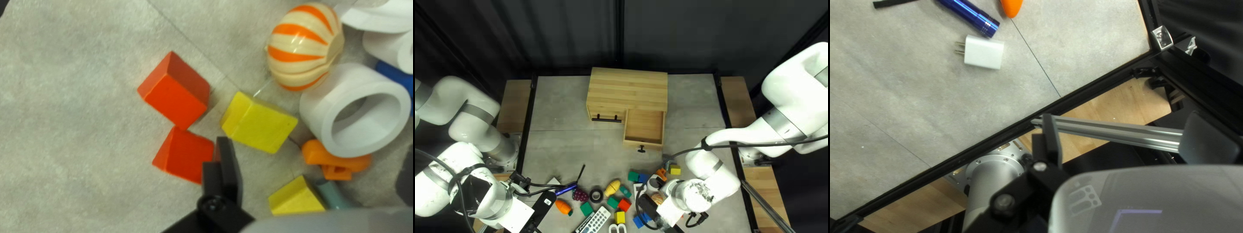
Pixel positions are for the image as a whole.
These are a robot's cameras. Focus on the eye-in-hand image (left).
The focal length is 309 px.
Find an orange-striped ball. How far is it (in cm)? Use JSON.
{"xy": [305, 47], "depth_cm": 18.4}
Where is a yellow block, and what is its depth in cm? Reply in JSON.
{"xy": [259, 121], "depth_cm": 22.2}
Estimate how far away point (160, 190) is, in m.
0.291
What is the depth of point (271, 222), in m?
0.080
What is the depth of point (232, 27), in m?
0.219
